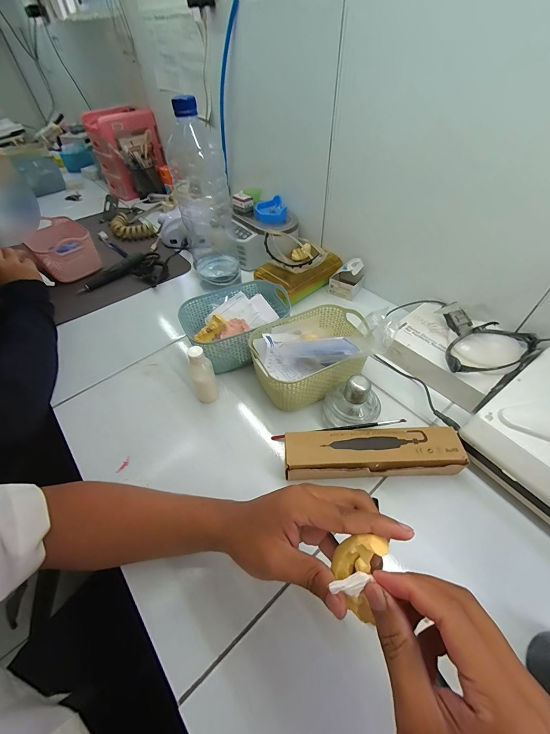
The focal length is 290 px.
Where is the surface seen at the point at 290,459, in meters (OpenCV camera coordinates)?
(0.018, 0.110, 0.353)

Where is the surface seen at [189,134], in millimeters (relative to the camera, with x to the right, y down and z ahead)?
(-122, -334, 423)

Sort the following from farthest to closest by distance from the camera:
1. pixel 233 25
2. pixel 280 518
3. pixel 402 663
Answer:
pixel 233 25 → pixel 280 518 → pixel 402 663

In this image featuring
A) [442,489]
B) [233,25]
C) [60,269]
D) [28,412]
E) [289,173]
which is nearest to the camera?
[442,489]

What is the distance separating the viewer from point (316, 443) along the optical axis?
36.3cm

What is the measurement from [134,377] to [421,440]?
0.446 m

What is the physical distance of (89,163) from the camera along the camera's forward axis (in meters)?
1.209

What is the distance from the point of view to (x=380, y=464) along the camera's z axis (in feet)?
1.143

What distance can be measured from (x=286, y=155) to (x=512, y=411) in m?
0.792

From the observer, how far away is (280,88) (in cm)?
66.7

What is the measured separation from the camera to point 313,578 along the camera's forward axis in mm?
216

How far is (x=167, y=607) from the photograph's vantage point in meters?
0.297

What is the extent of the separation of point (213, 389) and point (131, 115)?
1.018 metres

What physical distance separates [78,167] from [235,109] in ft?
3.114

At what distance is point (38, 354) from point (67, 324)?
0.461 feet

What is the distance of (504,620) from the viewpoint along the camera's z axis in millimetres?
285

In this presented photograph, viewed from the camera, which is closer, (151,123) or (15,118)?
(151,123)

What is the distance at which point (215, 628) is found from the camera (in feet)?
0.949

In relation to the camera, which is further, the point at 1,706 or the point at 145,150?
the point at 145,150

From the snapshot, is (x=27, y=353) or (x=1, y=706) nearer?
(x=1, y=706)

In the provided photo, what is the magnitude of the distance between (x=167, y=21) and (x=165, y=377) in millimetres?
824

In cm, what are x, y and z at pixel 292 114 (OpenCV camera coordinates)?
(4.2, -61.3, 71.7)

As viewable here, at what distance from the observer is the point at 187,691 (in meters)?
0.261
